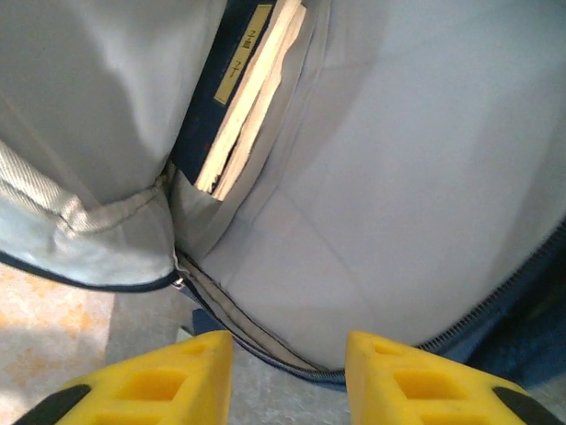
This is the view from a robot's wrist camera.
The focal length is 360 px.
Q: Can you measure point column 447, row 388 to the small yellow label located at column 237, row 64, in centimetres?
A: The distance is about 29.3 cm.
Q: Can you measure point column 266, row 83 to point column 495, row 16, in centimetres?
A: The distance is about 16.1 cm.
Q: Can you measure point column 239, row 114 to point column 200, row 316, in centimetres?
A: The distance is about 21.5 cm.
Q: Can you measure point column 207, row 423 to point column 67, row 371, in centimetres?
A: The distance is about 70.8 cm.
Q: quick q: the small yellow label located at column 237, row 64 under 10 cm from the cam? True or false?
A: False
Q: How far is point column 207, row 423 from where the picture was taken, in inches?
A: Close to 2.7 in.
